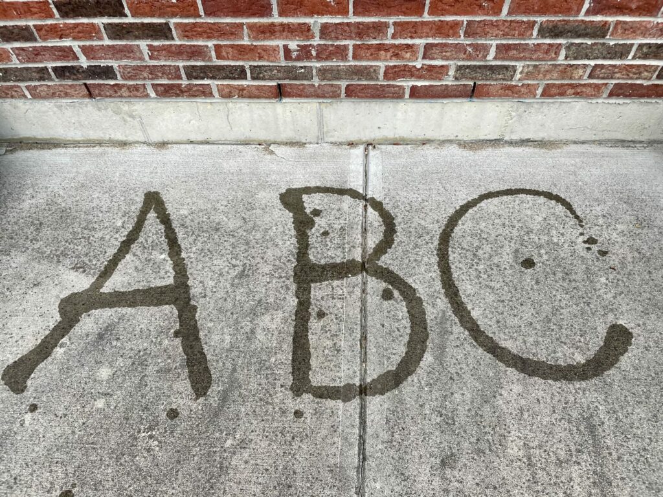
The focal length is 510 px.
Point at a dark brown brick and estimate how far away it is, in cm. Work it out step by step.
Pixel: (573, 28)
Edges: (539, 29), (609, 28)
Apparent size = sqrt((609 - 539)^2 + (29 - 28)^2) = 70 px
True size: about 20.7 cm
Depth = focal length * true size / apparent size = 510 * 20.7 / 70 = 150.8 cm
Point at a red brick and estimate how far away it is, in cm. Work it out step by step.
Pixel: (499, 28)
Edges: (465, 30), (533, 28)
Apparent size = sqrt((533 - 465)^2 + (30 - 28)^2) = 68 px
True size: about 20.3 cm
Depth = focal length * true size / apparent size = 510 * 20.3 / 68 = 152.2 cm
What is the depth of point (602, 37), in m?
1.52
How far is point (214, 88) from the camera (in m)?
1.68
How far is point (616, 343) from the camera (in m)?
1.30
